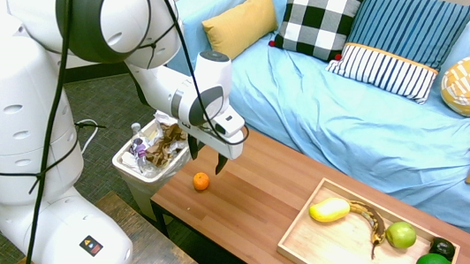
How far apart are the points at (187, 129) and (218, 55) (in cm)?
24.7
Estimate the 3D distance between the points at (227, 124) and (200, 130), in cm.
10.8
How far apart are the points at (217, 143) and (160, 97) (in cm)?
21.9
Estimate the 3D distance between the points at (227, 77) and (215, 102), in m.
0.077
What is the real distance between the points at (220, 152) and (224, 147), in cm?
3.7
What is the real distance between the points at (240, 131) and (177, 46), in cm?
38.4
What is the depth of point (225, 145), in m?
0.903
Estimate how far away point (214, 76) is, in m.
0.768
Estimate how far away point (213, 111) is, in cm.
77.5
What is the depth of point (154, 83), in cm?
76.2
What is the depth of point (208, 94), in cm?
74.8
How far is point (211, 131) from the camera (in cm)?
91.4
